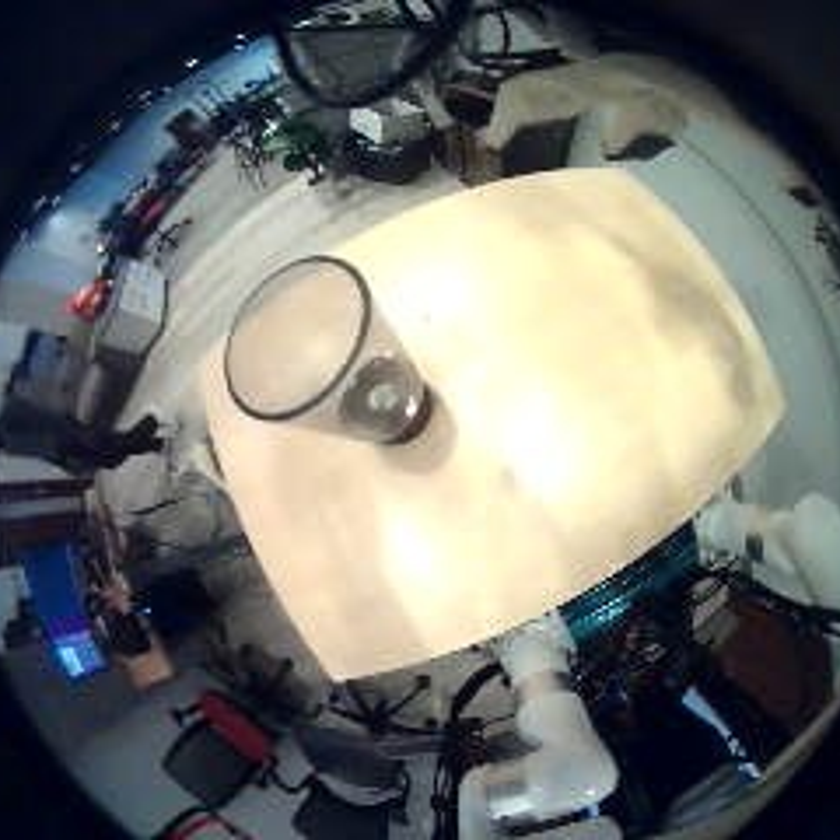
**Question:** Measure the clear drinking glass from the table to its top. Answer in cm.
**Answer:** 25.3

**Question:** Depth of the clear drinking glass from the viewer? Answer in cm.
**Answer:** 23.9

